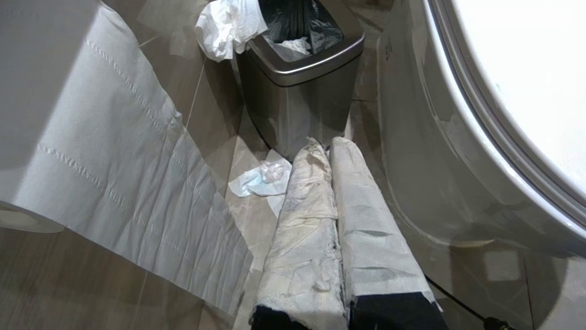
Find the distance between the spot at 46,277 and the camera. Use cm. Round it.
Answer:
The depth is 28 cm.
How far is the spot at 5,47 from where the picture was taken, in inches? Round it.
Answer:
Somewhere near 6 in.
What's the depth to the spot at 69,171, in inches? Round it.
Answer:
That's 6 in.
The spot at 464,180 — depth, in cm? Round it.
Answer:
I'd say 45 cm.
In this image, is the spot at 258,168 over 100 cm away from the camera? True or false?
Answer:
False.
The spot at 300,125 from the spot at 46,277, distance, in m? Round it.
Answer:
That's roughly 0.50 m.
